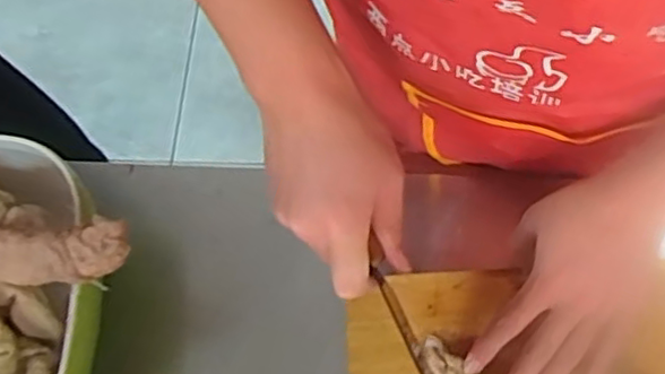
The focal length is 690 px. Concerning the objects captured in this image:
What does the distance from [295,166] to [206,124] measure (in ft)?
3.99

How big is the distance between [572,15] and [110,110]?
1.49m

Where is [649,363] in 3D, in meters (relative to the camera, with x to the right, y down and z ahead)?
(0.237, 0.132, 0.478)

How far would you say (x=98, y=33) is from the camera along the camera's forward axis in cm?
169.9

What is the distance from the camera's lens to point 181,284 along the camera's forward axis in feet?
1.96

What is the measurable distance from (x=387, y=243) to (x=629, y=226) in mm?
155

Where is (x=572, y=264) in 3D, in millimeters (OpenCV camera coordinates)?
(158, 51, 432)

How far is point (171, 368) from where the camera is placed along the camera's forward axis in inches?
22.49

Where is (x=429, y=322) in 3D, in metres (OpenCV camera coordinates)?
(0.074, 0.103, 0.510)

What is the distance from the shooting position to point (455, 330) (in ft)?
1.65

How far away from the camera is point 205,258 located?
23.69 inches

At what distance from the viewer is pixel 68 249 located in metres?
0.47

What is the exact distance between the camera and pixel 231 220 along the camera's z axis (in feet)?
1.99

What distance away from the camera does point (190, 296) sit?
595mm

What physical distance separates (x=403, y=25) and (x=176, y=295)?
0.32 metres

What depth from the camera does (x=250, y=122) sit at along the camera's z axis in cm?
156.5
